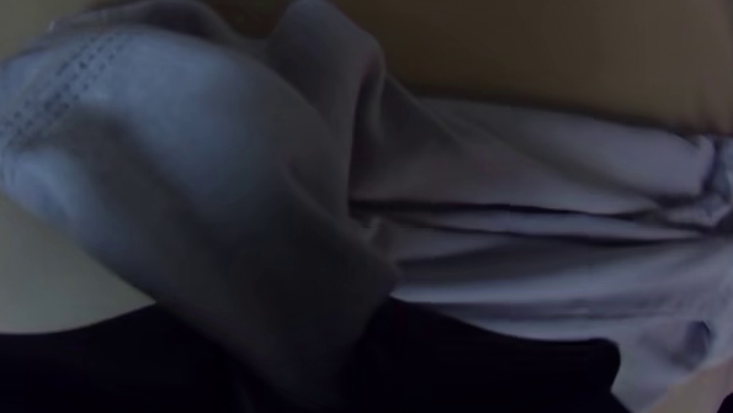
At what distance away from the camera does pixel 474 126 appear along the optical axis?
154 millimetres

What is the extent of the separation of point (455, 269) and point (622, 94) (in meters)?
0.154

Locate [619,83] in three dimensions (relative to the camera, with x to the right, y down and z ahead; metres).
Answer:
(0.147, -0.064, 0.204)

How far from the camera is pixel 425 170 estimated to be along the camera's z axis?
14.2 centimetres

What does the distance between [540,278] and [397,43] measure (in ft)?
0.346

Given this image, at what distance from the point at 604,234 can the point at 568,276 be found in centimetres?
3.1

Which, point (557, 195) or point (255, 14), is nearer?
point (255, 14)

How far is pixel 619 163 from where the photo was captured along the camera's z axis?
0.598 ft

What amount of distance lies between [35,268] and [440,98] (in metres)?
0.151

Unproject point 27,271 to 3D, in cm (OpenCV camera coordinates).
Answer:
(-10.2, 2.3, 10.0)

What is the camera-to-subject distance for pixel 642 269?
0.177 meters

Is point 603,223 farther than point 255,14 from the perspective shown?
Yes

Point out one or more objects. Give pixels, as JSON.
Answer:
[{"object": "shirt", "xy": [190, 167]}]

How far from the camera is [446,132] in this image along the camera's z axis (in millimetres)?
145

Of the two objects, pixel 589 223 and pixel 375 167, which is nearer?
pixel 375 167

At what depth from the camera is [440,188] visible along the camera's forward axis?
0.145 m

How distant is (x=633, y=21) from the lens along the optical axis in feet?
0.711

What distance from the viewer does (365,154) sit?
0.129 meters
